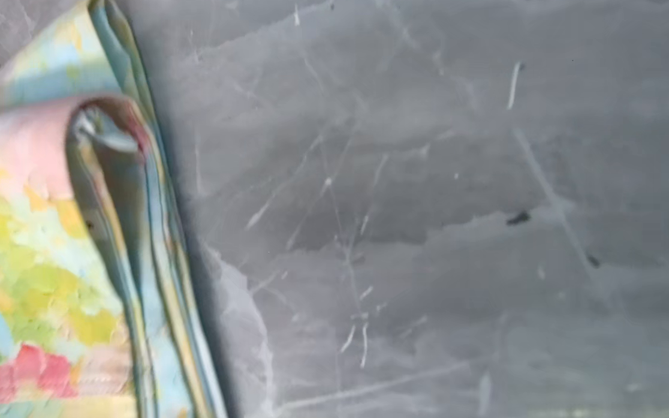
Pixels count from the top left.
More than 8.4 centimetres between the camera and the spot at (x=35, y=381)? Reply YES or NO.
YES
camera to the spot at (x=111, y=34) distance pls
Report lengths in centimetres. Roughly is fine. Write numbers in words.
Fourteen centimetres
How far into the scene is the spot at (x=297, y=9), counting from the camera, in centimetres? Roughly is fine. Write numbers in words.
Fifteen centimetres
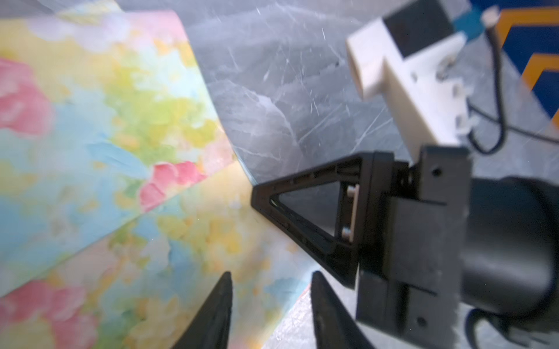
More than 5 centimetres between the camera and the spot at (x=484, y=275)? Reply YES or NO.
YES
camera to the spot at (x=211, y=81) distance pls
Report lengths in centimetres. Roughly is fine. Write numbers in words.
Sixteen centimetres
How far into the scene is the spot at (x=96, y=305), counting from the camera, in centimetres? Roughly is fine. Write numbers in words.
Ten centimetres
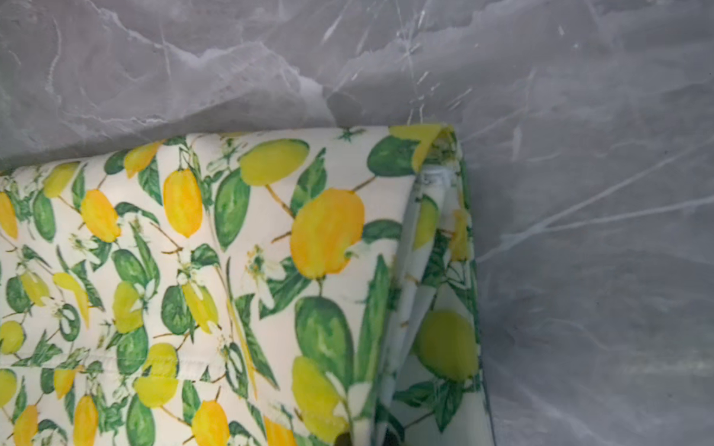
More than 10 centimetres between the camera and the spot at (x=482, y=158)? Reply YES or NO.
YES
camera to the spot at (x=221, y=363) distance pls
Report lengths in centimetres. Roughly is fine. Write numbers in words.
Sixteen centimetres
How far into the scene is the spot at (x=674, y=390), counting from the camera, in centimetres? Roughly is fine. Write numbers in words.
Eleven centimetres
